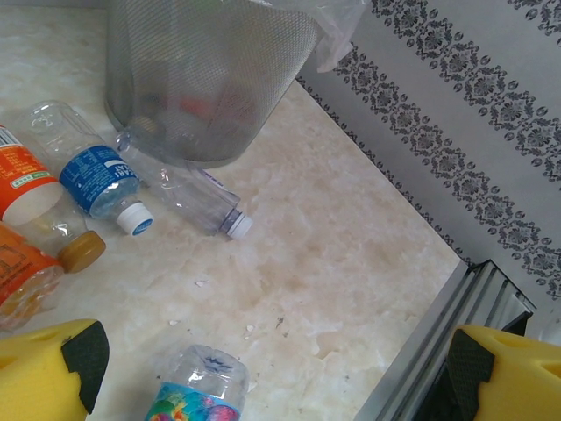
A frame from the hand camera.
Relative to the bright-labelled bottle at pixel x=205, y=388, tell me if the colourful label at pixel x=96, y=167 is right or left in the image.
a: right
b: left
b

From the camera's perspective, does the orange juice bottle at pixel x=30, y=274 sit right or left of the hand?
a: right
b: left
b

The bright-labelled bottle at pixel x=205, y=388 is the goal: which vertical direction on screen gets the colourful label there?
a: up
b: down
b

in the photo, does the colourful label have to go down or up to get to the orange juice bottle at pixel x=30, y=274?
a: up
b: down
b

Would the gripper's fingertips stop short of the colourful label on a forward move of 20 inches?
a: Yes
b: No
b

